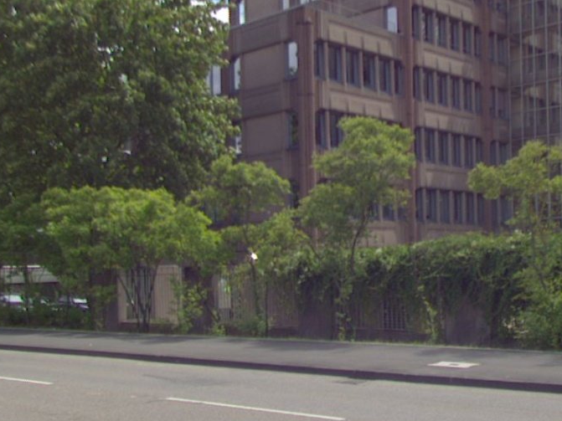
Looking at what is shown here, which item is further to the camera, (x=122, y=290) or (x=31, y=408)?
(x=122, y=290)

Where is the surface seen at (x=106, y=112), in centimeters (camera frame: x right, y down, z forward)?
(-610, -333, 3004)

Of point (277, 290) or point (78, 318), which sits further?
point (78, 318)

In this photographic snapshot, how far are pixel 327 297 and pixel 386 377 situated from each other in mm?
8502

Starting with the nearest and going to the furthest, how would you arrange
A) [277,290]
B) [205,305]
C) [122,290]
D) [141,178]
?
[277,290]
[205,305]
[122,290]
[141,178]

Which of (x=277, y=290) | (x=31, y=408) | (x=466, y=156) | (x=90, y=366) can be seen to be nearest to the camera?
(x=31, y=408)

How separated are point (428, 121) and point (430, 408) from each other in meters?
34.2

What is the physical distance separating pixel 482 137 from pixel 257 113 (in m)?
14.6

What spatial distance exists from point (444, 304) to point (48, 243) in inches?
563

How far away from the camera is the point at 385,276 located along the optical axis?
20.1m

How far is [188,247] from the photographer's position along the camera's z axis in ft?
71.1

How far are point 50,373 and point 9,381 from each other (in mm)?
1352

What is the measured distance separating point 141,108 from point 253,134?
1094cm

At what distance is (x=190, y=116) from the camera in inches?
1200

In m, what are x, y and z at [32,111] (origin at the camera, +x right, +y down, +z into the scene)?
(-8.46, -3.24, 29.18)

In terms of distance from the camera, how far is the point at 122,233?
2446cm

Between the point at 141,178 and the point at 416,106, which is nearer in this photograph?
the point at 141,178

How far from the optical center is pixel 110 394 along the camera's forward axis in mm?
11954

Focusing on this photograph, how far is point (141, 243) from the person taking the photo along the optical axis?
74.9 ft

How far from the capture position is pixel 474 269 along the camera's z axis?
1837 cm

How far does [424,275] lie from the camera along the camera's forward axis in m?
19.1

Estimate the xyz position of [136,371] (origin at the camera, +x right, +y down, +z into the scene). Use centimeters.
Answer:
(-264, 289, 1535)

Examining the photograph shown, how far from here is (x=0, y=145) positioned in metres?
30.2
